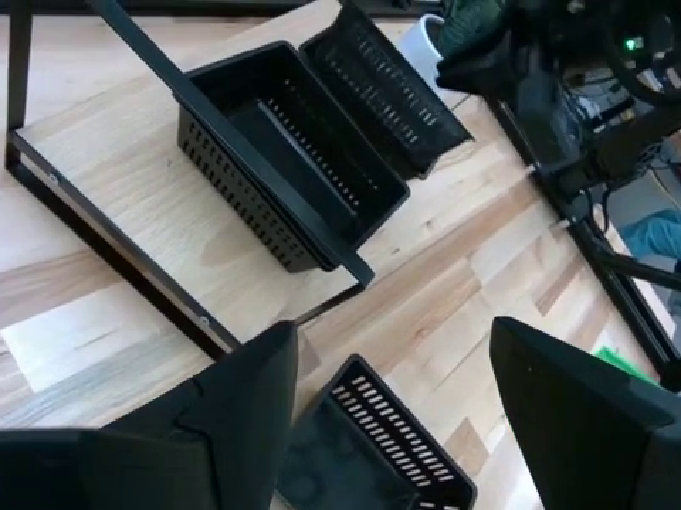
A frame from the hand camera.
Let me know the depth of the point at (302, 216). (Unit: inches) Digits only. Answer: 8.1
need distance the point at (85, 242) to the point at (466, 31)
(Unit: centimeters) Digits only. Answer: 49.9
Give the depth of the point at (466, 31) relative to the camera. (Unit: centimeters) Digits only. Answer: 57.2
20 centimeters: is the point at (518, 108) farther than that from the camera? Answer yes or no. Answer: Yes
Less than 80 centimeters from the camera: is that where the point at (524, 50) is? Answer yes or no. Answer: Yes
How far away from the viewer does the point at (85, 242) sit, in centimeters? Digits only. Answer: 31.8
